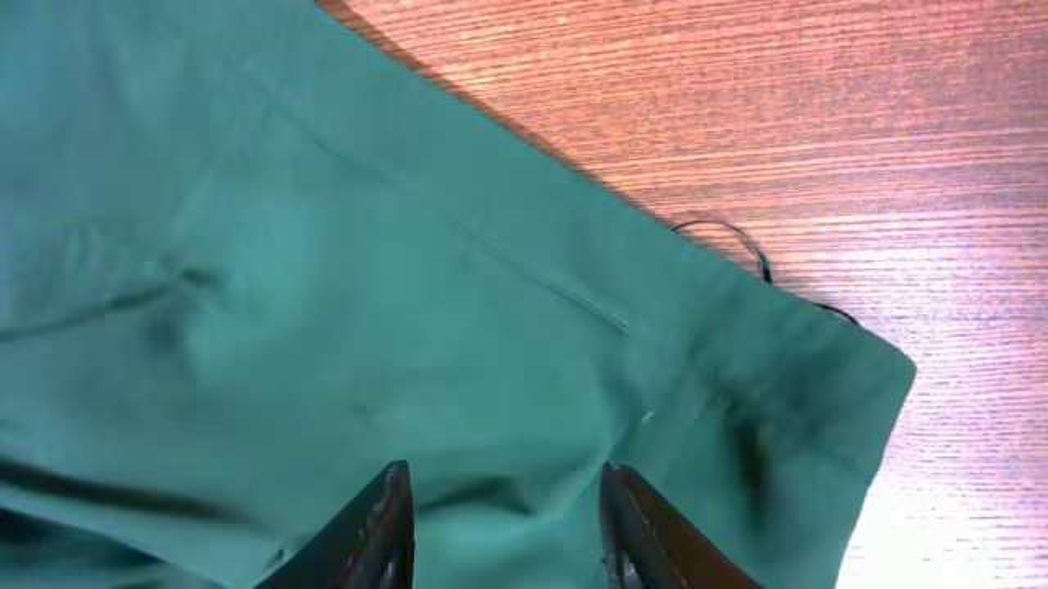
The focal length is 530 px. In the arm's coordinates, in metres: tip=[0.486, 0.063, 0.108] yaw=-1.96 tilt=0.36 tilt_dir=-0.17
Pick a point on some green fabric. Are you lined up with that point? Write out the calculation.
Green fabric: pixel (325, 288)
Spot straight below the gripper: (543, 361)
Error right in the image: about -0.086 m
Error up in the image: about 0.026 m
Image right, in the arm's axes = (cos(yaw), sin(yaw)) = (cos(-1.96), sin(-1.96)) = (-0.379, -0.925)
Image up, in the arm's axes = (-sin(yaw), cos(yaw)) = (0.925, -0.379)
Move = error right * image right + error up * image up = -0.086 * (-0.379, -0.925) + 0.026 * (0.925, -0.379) = (0.057, 0.070) m
Target = tip + move = (0.486, 0.063) + (0.057, 0.070) = (0.543, 0.133) m
Distance to move = sqrt(0.057^2 + 0.070^2) = 0.090 m
Lined up (within 0.02 m)? 0.090 >= 0.02, so no
